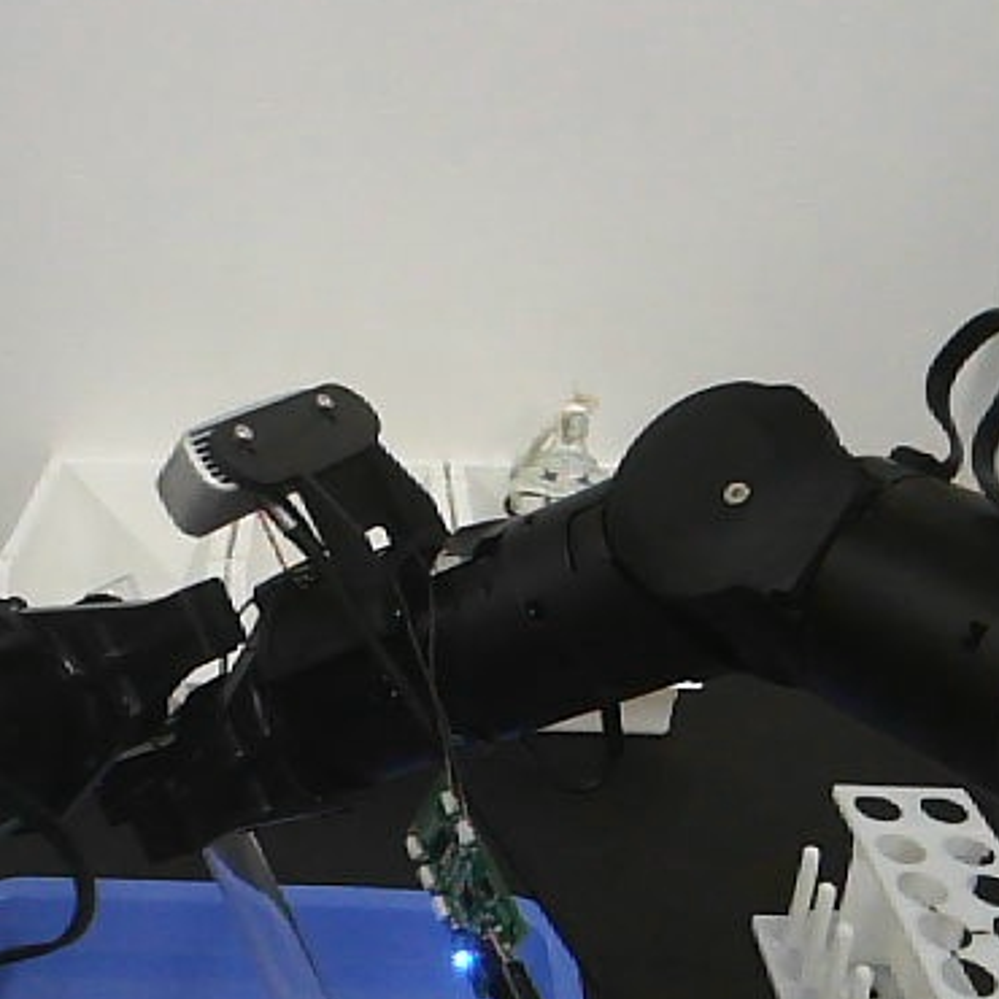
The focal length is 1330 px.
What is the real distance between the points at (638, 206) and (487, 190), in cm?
11.1
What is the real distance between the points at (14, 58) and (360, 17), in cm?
24.5
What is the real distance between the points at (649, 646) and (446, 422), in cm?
72.2
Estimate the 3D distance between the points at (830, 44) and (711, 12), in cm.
8.7
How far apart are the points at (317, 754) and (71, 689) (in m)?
0.07
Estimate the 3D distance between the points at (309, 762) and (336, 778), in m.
0.009
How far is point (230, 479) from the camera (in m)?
0.36
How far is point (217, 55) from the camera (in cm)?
93.0
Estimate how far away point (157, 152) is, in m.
0.96
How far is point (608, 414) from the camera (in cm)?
102.8
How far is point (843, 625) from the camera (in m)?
0.28
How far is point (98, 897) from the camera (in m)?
0.73
